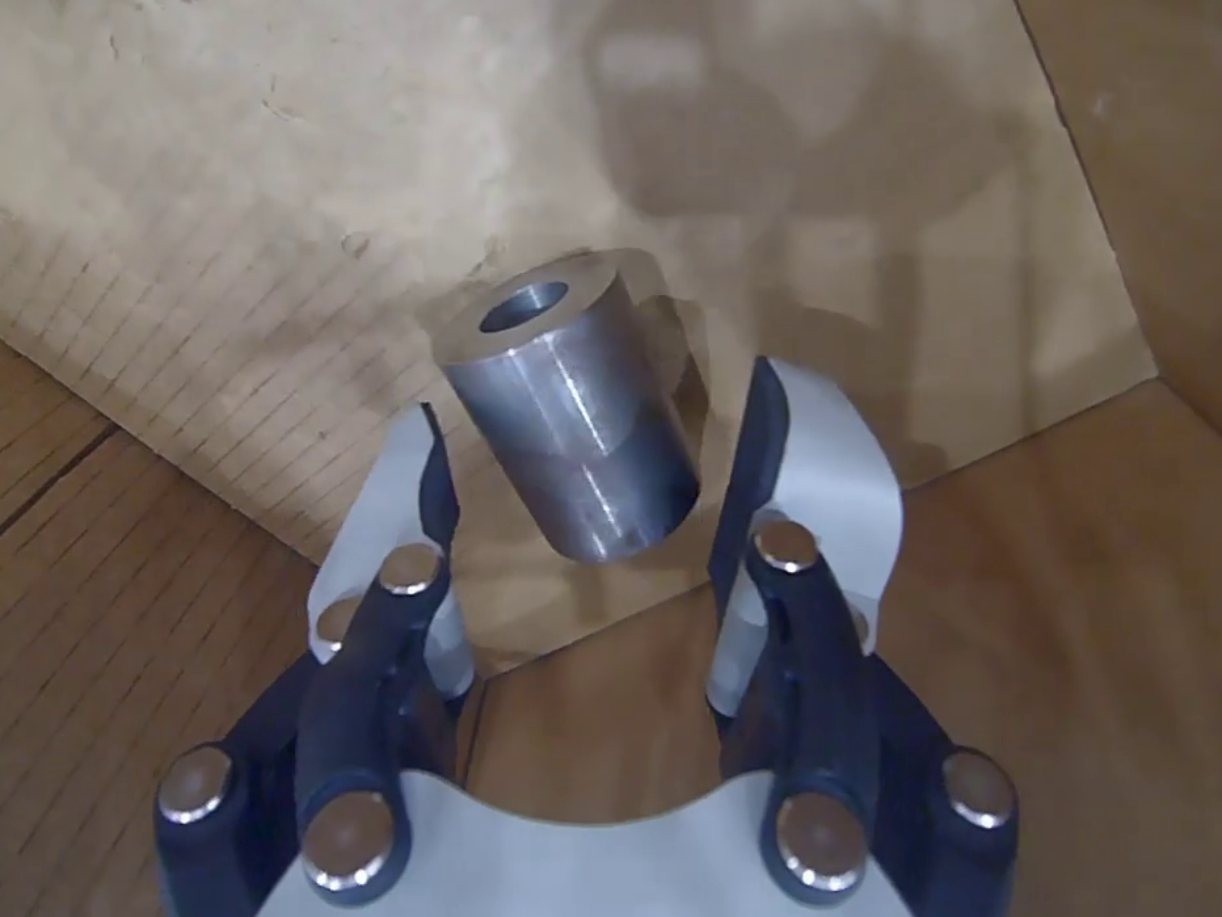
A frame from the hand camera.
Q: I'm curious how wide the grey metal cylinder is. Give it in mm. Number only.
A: 32
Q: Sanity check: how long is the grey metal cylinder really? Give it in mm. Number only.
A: 59
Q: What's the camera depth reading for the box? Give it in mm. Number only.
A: 110
